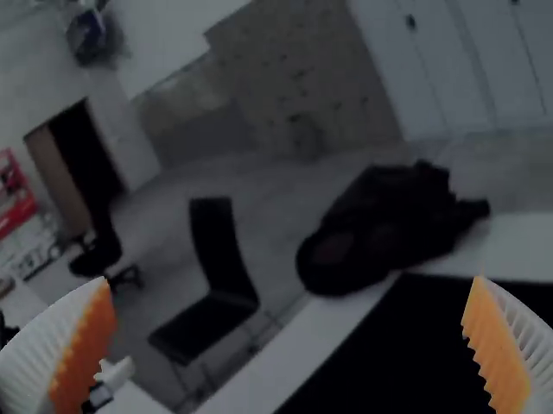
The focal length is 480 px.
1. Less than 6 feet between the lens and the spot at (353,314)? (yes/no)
yes
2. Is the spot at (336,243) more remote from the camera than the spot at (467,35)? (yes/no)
no
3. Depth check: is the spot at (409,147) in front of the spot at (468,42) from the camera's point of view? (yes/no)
no
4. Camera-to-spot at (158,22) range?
about 16.2 feet
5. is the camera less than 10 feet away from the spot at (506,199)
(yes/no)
yes
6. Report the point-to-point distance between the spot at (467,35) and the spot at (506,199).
about 4.4 feet
